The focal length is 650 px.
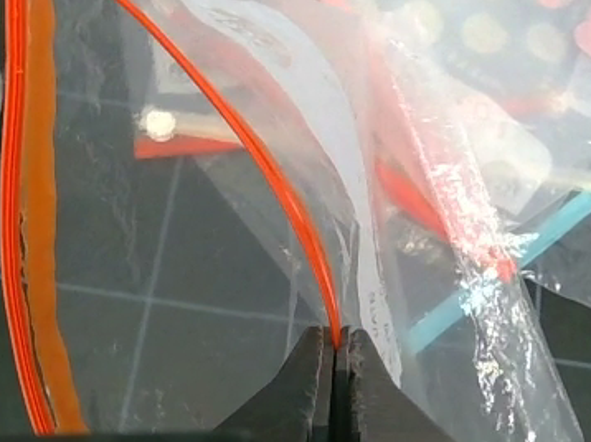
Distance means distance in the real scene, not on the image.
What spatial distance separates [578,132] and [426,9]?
12.0cm

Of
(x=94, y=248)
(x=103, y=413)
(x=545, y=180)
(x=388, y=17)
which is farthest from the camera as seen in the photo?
(x=388, y=17)

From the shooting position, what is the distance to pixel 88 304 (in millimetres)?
335

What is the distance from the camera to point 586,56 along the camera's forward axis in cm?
39.7

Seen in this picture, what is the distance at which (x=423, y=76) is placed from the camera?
1.266 ft

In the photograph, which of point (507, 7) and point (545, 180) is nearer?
point (545, 180)

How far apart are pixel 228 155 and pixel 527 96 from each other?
0.183 meters

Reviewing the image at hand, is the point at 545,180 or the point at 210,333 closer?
the point at 210,333

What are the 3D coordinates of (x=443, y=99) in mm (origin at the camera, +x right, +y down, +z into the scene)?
(87, -71, 381)

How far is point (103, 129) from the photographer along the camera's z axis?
353 mm

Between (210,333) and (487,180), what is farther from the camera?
(487,180)

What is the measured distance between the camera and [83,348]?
0.329 metres

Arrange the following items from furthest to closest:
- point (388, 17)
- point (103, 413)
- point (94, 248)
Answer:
point (388, 17) > point (94, 248) > point (103, 413)

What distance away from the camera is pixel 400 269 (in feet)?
1.129

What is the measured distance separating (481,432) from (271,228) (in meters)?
0.152

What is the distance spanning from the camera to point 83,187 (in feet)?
1.141

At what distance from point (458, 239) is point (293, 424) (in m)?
0.277

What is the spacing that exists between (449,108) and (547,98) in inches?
2.50

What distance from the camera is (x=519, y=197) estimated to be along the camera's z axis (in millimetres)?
363

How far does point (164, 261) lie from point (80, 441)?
31.4cm

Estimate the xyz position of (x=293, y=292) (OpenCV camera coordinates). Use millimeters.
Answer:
(-1, 38, 342)

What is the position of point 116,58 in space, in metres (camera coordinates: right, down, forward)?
(-0.094, -0.085, 0.357)

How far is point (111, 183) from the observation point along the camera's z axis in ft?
1.149
